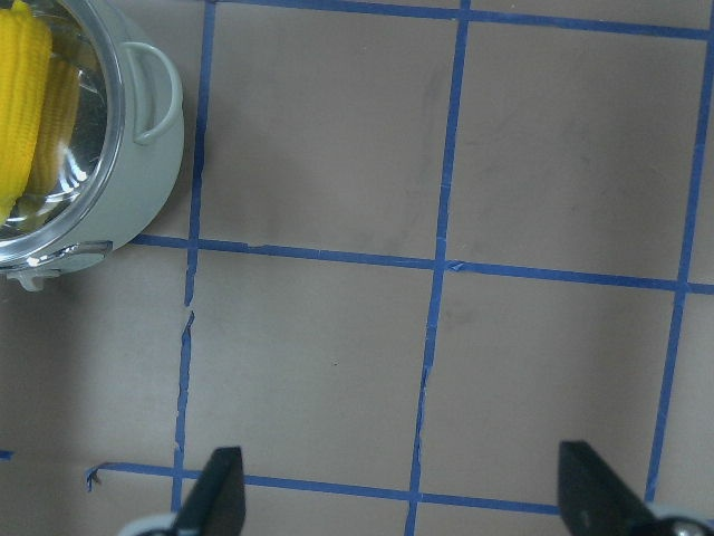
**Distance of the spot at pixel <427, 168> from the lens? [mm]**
Approximately 500 mm

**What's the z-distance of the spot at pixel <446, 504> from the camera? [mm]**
Approximately 529 mm

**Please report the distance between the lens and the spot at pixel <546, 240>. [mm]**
Approximately 502 mm

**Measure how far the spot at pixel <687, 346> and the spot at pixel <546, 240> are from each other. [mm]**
Approximately 176 mm

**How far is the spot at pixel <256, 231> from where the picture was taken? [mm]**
Approximately 511 mm

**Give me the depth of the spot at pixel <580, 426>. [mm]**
Approximately 518 mm

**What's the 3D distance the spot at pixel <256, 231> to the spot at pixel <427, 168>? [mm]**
Approximately 179 mm

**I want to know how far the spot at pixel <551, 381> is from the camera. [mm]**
Approximately 514 mm

